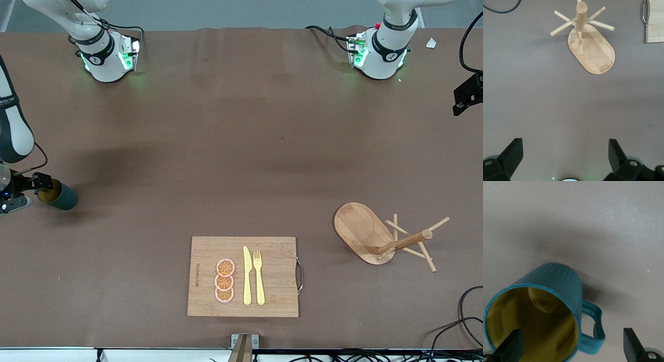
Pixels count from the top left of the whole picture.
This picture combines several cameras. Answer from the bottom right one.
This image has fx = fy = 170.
### Distance between pixel (657, 268) and the cup seen at (546, 315) please
[A] 1.5 in
[B] 6.1 in
[C] 3.0 in
[D] 12.2 in
B

### Estimate depth: the cup seen at (546, 315).
[A] 18.4 in
[B] 2.2 in
[C] 9.0 in
[D] 4.5 in
C

### Which sits in front relative to the camera, pixel (640, 191) or pixel (559, 285)?
[A] pixel (559, 285)
[B] pixel (640, 191)
A

### Quick sanity check: pixel (657, 268) more than 4 in out from the camera?
[A] Yes
[B] No
A

### Which is nearer in depth, pixel (655, 187) or pixel (511, 226)?
[A] pixel (655, 187)
[B] pixel (511, 226)
A

